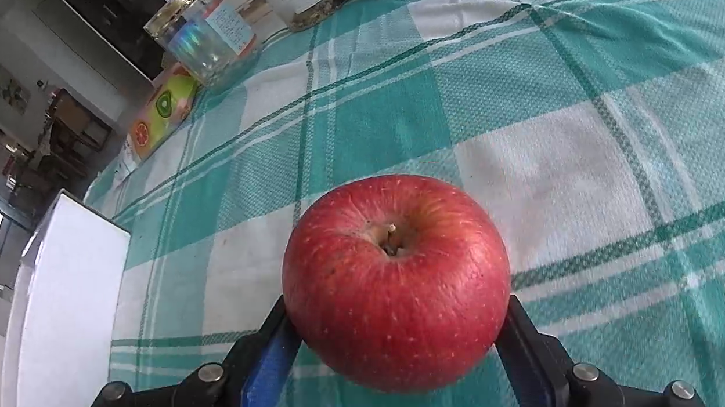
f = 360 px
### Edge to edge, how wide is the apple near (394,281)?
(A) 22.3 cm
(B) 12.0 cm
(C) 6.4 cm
C

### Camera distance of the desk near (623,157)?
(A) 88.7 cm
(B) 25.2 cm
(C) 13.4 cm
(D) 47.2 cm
C

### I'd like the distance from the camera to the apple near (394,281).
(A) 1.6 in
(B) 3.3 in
B

